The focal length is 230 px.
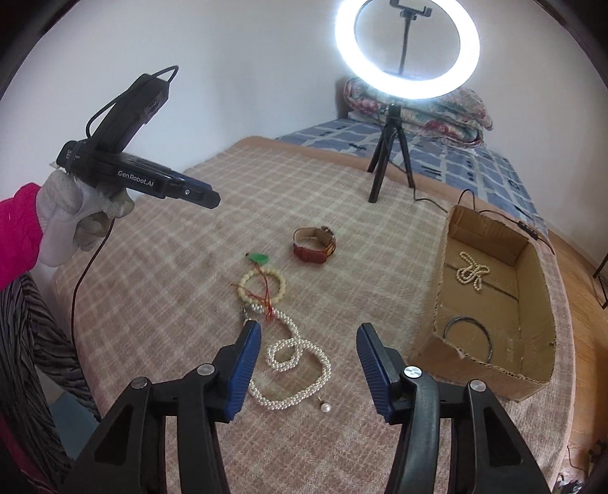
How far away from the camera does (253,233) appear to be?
14.03 inches

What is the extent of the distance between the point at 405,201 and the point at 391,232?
0.399ft

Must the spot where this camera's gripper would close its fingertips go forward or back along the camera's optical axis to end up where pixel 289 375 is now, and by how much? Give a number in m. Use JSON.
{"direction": "forward", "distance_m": 0.080}

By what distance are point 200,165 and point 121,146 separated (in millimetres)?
491

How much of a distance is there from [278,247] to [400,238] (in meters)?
0.188

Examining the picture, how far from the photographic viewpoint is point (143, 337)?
0.231 metres

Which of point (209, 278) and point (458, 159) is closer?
point (209, 278)

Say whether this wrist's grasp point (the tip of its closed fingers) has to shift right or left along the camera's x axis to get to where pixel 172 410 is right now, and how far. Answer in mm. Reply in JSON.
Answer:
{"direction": "left", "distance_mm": 46}

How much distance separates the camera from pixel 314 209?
40.2 centimetres

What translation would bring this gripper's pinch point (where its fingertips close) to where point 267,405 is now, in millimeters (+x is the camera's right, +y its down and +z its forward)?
(-36, 93, 56)

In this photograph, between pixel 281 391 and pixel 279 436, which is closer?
pixel 279 436

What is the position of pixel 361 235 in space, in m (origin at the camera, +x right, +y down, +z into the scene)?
(0.085, -0.044, 0.349)

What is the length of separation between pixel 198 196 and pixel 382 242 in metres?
0.258

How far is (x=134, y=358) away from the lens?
8.26 inches

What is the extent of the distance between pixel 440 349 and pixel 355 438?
0.108 metres

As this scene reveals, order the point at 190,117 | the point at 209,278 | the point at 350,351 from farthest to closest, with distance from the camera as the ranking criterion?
the point at 190,117, the point at 209,278, the point at 350,351

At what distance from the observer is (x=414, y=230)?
36.3 centimetres

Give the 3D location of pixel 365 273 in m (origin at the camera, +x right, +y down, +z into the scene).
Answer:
(0.077, 0.012, 0.296)

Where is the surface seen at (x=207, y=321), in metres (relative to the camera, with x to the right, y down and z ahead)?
(-0.114, 0.066, 0.250)

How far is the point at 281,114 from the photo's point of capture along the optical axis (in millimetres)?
768

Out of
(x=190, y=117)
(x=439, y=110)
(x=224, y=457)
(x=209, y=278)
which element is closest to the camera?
(x=224, y=457)

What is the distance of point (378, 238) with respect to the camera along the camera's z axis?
34.5cm

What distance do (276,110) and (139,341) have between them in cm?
85.0

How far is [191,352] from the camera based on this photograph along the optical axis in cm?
22.3

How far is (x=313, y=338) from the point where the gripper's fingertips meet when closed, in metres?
0.114

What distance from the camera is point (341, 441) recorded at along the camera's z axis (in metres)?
0.161
